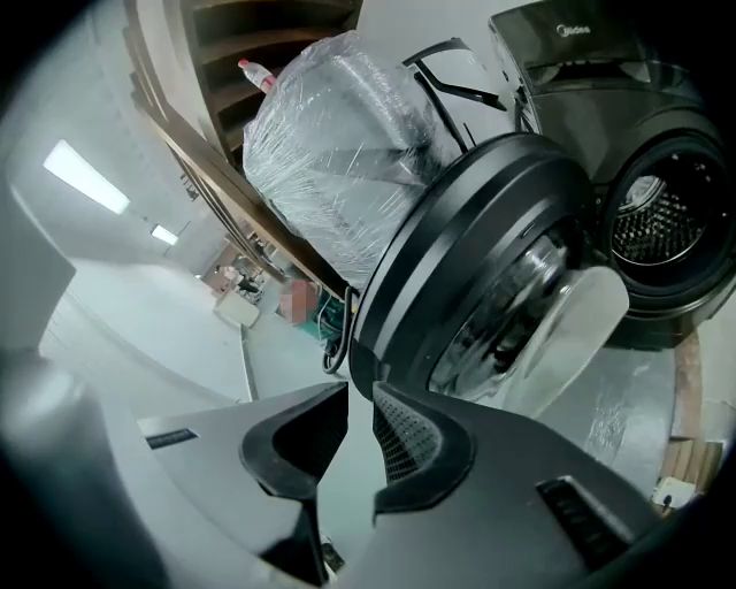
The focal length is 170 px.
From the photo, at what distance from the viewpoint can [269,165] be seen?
0.450 meters

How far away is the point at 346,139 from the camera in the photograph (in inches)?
13.41

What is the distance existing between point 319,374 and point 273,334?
114.4cm

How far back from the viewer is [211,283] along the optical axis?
12.004 ft

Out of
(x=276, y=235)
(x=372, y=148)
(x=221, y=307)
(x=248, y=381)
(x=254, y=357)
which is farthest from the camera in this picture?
(x=221, y=307)

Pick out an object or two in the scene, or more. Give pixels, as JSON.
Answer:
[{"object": "glass bowl", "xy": [575, 328]}, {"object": "dark washing machine", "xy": [598, 105]}]

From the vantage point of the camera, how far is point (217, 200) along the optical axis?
48.05 inches

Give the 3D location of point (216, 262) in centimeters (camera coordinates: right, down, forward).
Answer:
(-398.6, -84.6, 376.9)

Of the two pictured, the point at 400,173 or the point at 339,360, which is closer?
the point at 400,173

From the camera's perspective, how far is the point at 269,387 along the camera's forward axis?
132.9cm

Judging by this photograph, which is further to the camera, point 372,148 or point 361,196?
point 361,196

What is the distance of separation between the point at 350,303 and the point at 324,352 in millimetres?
463

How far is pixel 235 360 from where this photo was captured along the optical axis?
1649 mm

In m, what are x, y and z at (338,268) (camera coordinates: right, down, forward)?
(-0.134, -0.131, 0.870)

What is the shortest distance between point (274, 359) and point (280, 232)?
1232 mm

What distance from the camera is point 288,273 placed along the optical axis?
148.9 cm

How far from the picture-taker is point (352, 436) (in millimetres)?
694

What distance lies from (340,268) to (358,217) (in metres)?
0.375
